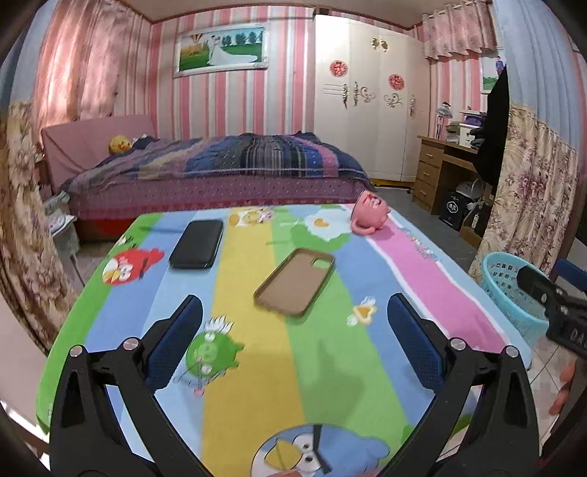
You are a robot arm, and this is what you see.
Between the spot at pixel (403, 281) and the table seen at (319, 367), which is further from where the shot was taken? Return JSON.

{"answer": "spot at pixel (403, 281)"}

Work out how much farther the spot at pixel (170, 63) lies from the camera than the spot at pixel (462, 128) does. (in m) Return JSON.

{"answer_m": 0.5}

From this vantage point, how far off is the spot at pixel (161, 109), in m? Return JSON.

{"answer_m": 2.5}

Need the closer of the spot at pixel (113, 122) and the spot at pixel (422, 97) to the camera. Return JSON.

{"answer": "spot at pixel (113, 122)"}

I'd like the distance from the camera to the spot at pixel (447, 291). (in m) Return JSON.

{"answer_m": 0.3}

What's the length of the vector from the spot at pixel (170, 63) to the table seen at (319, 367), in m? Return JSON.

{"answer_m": 3.6}

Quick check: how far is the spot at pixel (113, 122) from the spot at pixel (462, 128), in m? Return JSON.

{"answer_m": 3.7}

